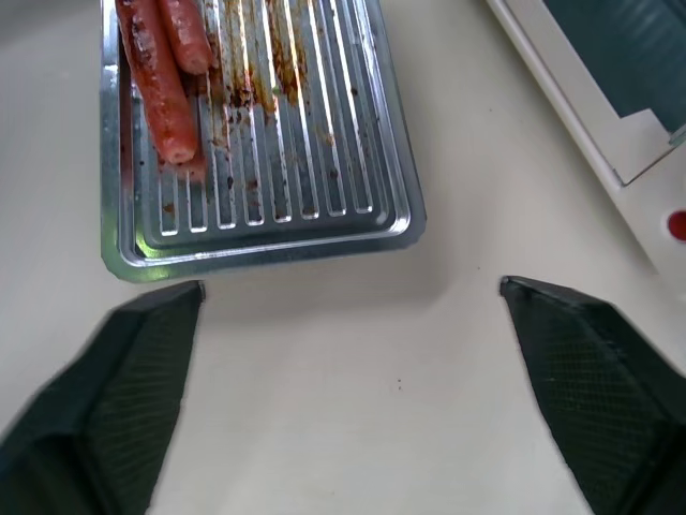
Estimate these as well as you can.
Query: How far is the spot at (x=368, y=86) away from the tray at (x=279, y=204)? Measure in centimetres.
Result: I'd say 8.2 centimetres.
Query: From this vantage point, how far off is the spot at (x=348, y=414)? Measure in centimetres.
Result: Estimated at 17.4 centimetres.
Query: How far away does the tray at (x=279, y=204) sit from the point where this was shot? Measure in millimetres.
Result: Estimated at 200 millimetres.
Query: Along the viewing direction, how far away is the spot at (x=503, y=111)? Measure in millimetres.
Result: It's roughly 246 millimetres from the lens.
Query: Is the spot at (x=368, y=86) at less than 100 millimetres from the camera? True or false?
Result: False
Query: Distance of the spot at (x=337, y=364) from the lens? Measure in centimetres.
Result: Depth: 18.2 centimetres.
